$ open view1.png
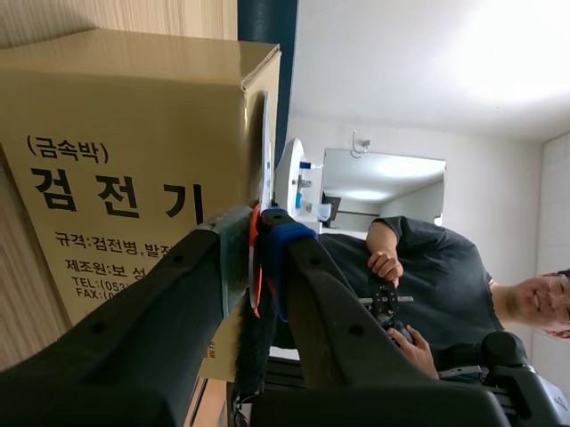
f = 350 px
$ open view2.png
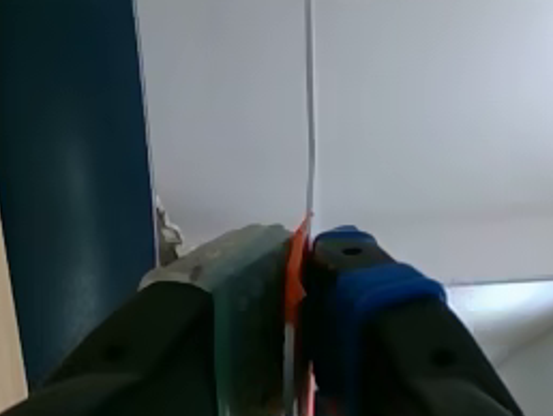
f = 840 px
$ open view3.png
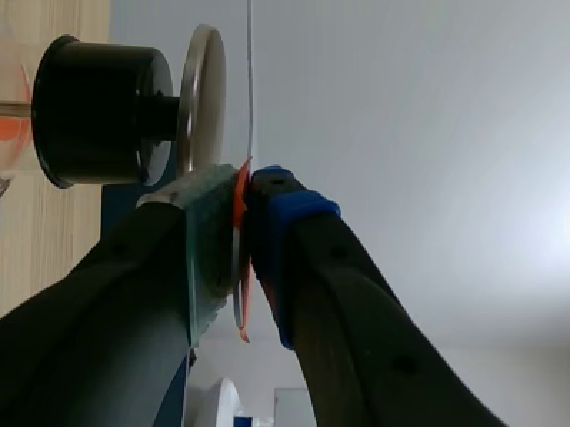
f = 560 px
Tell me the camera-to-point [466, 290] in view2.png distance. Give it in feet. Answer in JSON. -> {"answer_ft": 8.6}
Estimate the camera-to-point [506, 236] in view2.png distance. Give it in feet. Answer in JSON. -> {"answer_ft": 8.7}
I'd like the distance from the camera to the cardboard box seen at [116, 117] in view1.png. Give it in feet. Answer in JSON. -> {"answer_ft": 0.4}
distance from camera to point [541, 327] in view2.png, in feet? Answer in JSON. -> {"answer_ft": 9.2}
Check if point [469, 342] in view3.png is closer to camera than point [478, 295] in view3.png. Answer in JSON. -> {"answer": false}
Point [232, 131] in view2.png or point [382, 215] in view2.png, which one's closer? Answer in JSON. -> {"answer": "point [232, 131] in view2.png"}
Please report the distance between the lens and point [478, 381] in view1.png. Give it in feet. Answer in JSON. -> {"answer_ft": 2.8}
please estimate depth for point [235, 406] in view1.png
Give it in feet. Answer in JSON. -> {"answer_ft": 2.5}
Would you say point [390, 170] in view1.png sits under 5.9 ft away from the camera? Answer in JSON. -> {"answer": false}
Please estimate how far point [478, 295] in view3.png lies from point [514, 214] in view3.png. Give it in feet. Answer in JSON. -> {"answer_ft": 1.9}
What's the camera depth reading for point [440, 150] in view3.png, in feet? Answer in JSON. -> {"answer_ft": 4.8}
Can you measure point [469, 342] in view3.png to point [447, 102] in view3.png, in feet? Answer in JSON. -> {"answer_ft": 5.2}
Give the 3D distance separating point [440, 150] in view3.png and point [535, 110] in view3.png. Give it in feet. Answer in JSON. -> {"answer_ft": 0.8}
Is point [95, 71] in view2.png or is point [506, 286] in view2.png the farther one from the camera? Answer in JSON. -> {"answer": "point [506, 286] in view2.png"}
